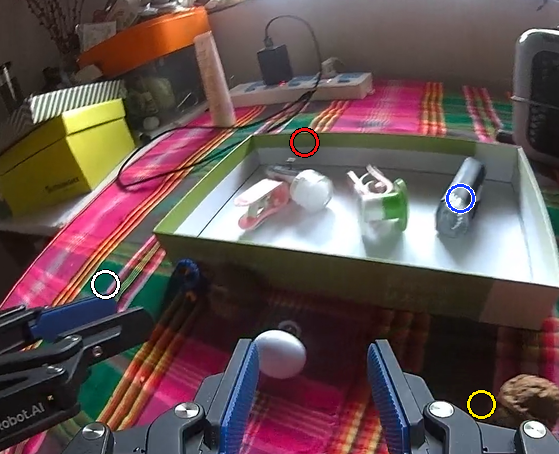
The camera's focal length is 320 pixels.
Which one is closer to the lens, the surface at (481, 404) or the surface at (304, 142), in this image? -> the surface at (481, 404)
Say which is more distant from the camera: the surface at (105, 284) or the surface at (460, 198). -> the surface at (105, 284)
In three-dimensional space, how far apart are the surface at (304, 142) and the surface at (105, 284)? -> 21.1 centimetres
